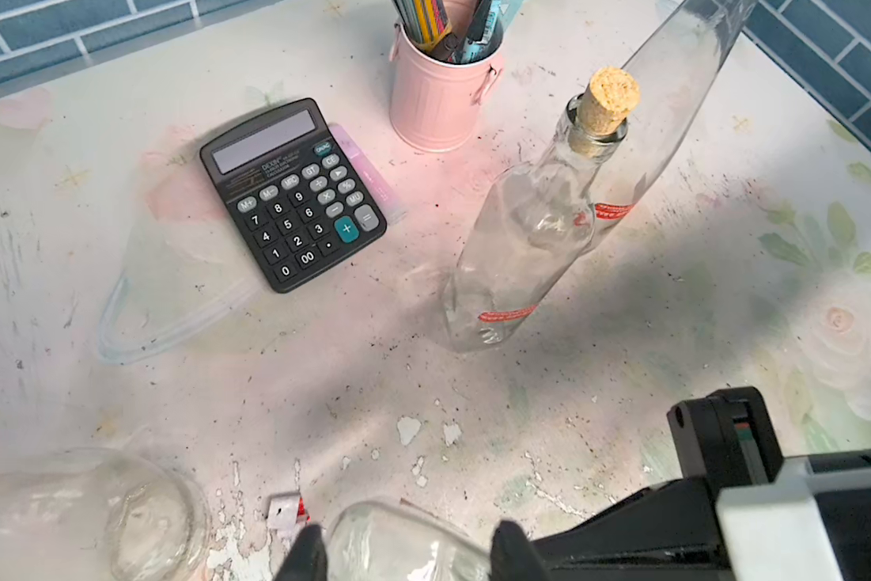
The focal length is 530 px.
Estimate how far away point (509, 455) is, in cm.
42.8
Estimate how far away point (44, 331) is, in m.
0.430
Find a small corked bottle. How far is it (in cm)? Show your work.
Pixel: (534, 229)
Opposite edges: (502, 176), (586, 246)
Span in the image = √((586 − 502)² + (246 − 176)²) = 109 px
Actual span ≈ 6.2 cm
Distance from the camera = focal length × actual span / span in the image = 530 × 6.2 / 109 = 30.1 cm
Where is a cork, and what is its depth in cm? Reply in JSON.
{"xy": [613, 93], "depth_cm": 23.2}
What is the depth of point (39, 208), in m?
0.475
